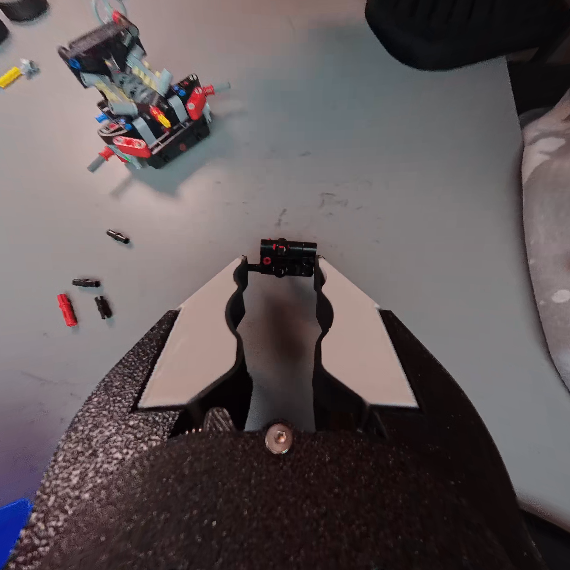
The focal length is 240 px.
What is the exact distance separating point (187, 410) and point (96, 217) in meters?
0.19

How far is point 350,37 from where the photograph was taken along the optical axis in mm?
236

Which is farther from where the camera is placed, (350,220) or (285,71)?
(285,71)

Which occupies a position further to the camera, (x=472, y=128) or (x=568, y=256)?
(x=472, y=128)

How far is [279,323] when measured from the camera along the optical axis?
0.523 ft

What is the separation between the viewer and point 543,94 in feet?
0.74

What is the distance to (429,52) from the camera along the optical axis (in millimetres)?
212

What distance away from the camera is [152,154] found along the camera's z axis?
0.581 feet

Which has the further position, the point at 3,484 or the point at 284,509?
the point at 3,484

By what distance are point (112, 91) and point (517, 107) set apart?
346 millimetres

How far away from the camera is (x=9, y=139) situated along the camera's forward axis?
0.669ft

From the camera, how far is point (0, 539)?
10.0cm

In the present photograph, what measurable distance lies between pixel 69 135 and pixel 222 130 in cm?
13.1

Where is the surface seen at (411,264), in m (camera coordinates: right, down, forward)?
(0.090, -0.015, 0.170)

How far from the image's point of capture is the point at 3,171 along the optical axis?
0.19 m

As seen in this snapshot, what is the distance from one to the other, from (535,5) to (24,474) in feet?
1.72

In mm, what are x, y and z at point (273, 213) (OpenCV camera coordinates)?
(-9, -54, 183)

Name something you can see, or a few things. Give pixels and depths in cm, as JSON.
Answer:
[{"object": "grey desk", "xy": [385, 172], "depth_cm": 19.2}, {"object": "partly built brick model", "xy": [139, 101], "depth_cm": 17.9}, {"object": "red pin", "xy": [66, 309], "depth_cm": 15.7}]
